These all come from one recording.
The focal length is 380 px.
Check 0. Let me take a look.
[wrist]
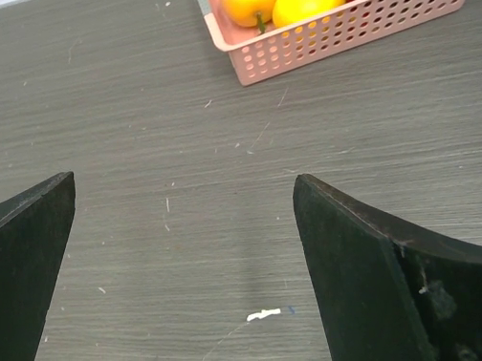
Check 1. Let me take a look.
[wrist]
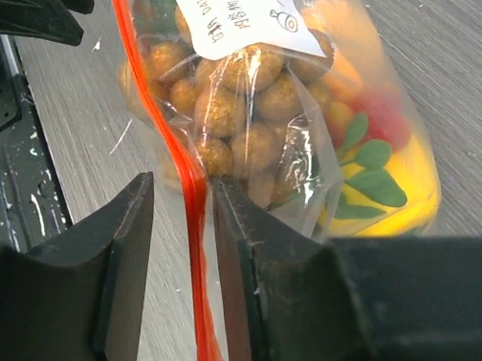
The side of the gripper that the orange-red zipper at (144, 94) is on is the left.
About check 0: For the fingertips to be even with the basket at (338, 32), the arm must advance 11.0 in.
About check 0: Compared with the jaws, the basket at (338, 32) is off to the right.
